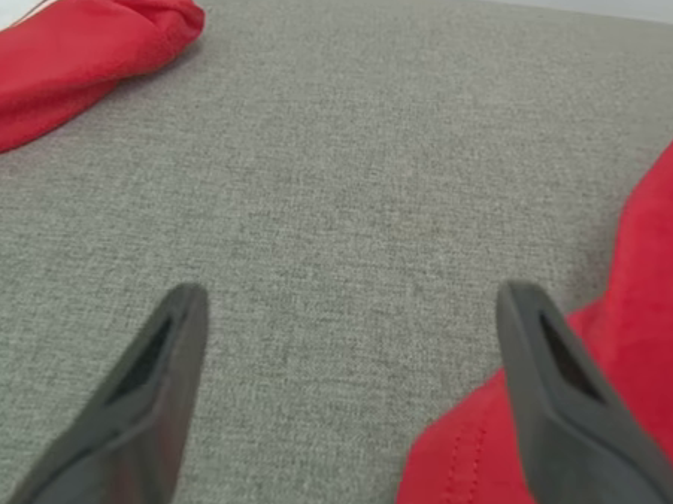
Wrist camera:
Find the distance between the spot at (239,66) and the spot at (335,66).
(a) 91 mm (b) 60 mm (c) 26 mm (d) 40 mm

(d) 40 mm

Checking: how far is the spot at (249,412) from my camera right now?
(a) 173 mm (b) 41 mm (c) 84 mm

(a) 173 mm

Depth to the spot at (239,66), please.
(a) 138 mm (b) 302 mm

(b) 302 mm

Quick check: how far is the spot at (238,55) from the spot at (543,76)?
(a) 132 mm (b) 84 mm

(a) 132 mm

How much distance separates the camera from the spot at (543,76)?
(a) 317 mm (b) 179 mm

(a) 317 mm

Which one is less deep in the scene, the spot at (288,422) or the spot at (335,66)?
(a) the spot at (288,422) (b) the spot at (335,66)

(a) the spot at (288,422)

